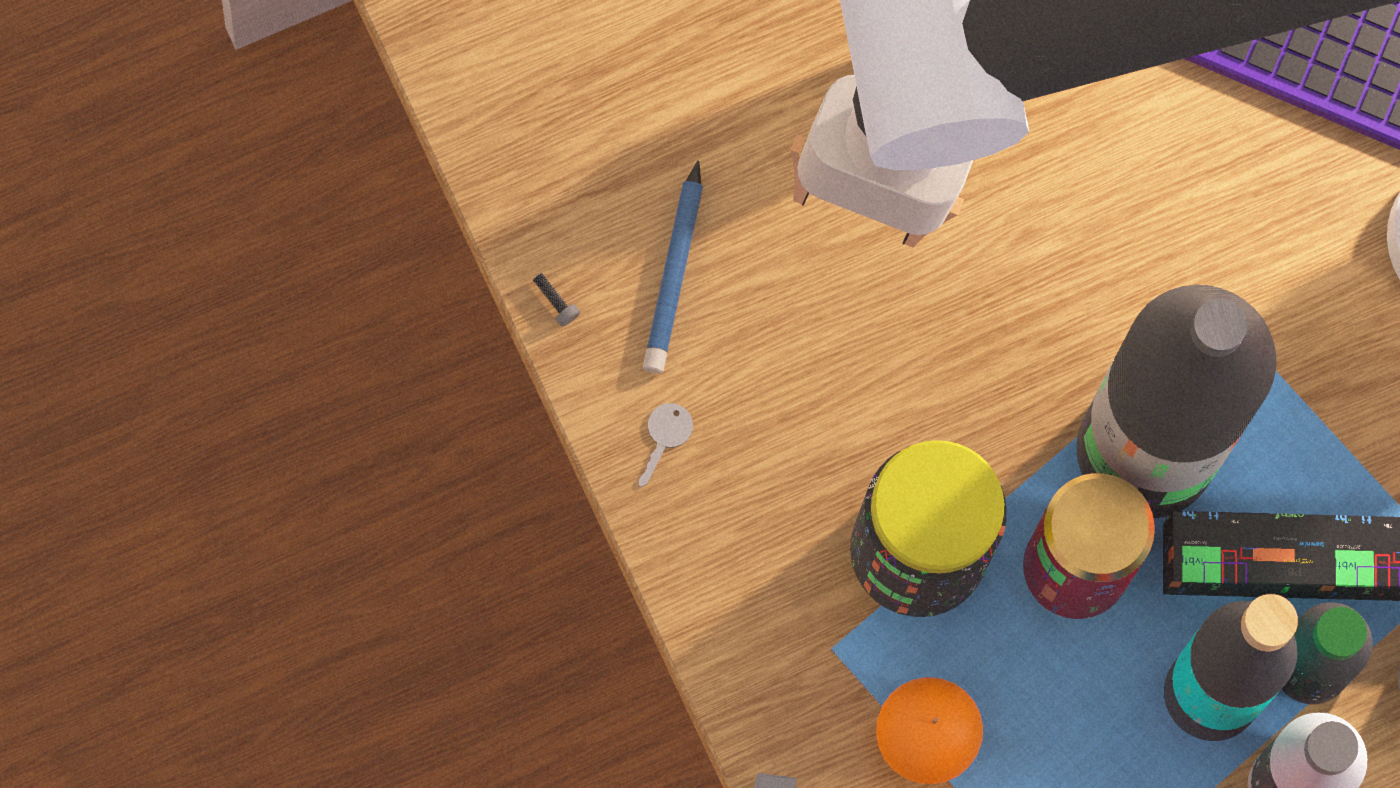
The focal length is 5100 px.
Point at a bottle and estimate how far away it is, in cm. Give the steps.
Pixel: (1232, 667)
Endpoints: (1195, 633), (1274, 695)
Span in the image = sqrt((1274 - 1195)**2 + (695 - 633)**2) = 100 px
Real span ~ 5.9 cm
Depth = focal length * real span / span in the image = 5100 * 5.9 / 100 = 300.9 cm
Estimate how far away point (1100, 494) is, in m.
3.03
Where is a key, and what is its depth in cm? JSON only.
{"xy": [666, 433], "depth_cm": 315.1}
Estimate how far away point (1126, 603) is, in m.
3.14
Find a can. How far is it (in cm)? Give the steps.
Pixel: (1088, 546)
Endpoints: (1041, 520), (1135, 572)
Span in the image = sqrt((1135 - 1041)**2 + (572 - 520)**2) = 107 px
Real span ~ 6.4 cm
Depth = focal length * real span / span in the image = 5100 * 6.4 / 107 = 305.0 cm
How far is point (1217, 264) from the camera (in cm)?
319.8
